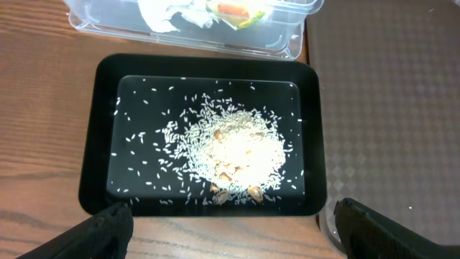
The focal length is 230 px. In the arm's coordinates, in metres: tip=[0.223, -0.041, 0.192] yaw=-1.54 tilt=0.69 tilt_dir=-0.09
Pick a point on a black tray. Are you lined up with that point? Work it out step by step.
Black tray: at (130, 74)
Where the gripper would land if lowered vertically: (214, 193)
Error right in the picture ≈ -0.115 m
Error up in the picture ≈ 0.153 m
Picture right, in the arm's axes = (cos(yaw), sin(yaw)) = (cos(-1.54), sin(-1.54)) = (0.031, -1.000)
Picture up, in the arm's axes = (-sin(yaw), cos(yaw)) = (1.000, 0.031)
Move = error right × picture right + error up × picture up = -0.115 × (0.031, -1.000) + 0.153 × (1.000, 0.031) = (0.149, 0.120) m
New position = tip + move = (0.223, -0.041) + (0.149, 0.120) = (0.372, 0.079) m
Length of the move = √(0.149² + 0.120²) = 0.191 m
Lined up (within 0.02 m)? 0.191 ≥ 0.02, so no
